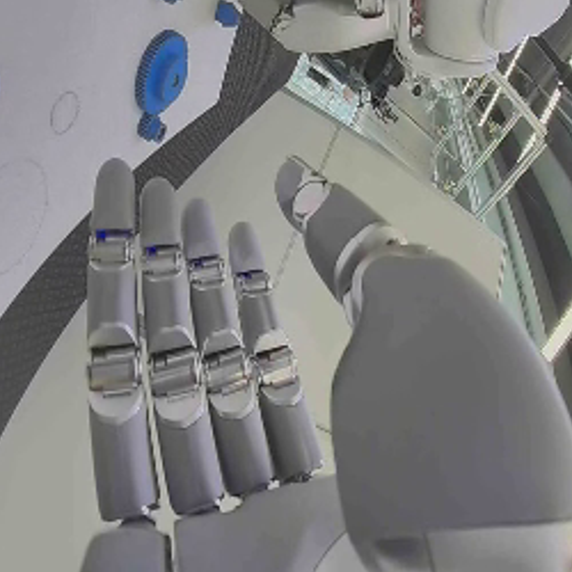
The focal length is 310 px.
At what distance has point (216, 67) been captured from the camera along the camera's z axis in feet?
1.19

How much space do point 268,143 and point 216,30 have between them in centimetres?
113.6

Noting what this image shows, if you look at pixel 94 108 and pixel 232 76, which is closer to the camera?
pixel 94 108

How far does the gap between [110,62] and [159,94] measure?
60 millimetres

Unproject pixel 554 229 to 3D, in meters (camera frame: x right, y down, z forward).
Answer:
(2.300, -0.418, 2.011)

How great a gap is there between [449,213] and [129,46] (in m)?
1.52

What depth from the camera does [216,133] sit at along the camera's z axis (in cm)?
50.8

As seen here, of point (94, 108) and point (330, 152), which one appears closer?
point (94, 108)

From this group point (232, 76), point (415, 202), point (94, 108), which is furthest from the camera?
point (415, 202)

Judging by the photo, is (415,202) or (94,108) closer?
(94,108)

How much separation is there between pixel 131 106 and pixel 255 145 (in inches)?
48.15

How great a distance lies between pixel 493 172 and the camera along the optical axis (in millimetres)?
2887

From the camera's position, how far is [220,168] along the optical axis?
138.8 cm

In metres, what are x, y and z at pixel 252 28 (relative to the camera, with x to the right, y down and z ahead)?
(-0.056, -0.294, 0.390)

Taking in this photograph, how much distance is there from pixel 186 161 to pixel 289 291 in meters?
0.93

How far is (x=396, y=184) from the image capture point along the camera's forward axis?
1400 millimetres

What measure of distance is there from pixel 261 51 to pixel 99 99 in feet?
1.20

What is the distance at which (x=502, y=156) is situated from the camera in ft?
9.40

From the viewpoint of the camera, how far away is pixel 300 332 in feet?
4.34

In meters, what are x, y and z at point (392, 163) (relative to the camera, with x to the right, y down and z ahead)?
(0.501, -0.477, 1.388)

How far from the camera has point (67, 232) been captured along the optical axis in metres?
0.24

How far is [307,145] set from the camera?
55.27 inches

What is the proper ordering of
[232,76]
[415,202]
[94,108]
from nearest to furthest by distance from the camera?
[94,108] < [232,76] < [415,202]
